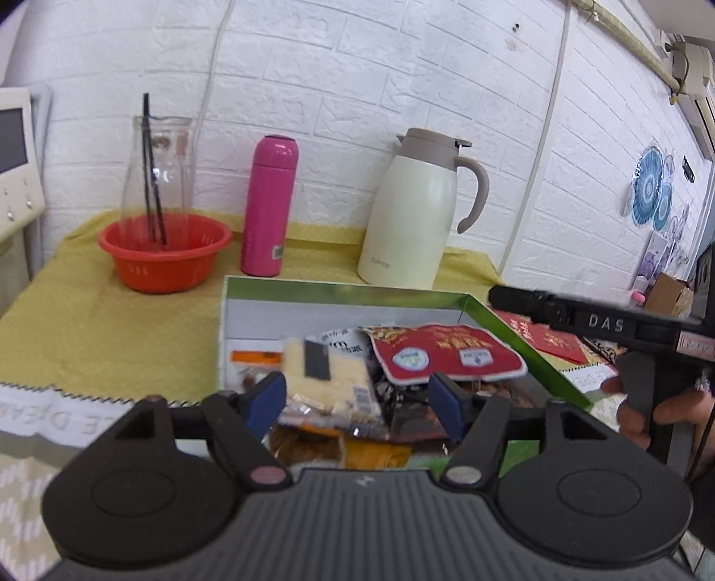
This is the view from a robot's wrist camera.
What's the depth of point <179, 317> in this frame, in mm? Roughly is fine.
316 mm
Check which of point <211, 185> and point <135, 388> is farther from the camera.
Point <211, 185>
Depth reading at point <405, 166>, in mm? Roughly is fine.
464 mm
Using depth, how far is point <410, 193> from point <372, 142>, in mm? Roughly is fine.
127 mm
